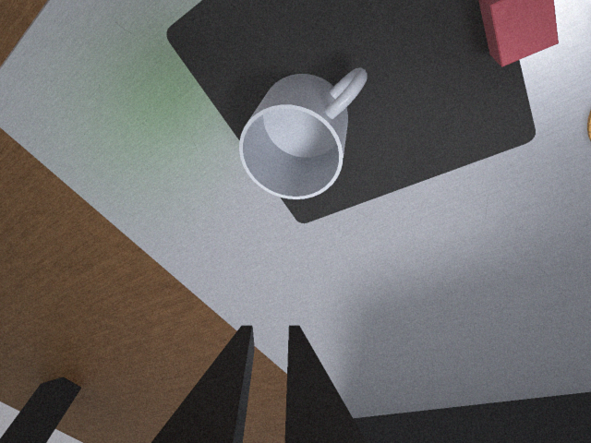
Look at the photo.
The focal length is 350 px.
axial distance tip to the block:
7 in.
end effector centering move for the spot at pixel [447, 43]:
5 in right, 3 in up.
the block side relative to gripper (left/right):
Right.
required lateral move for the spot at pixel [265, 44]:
Left.
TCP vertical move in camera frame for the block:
Up.
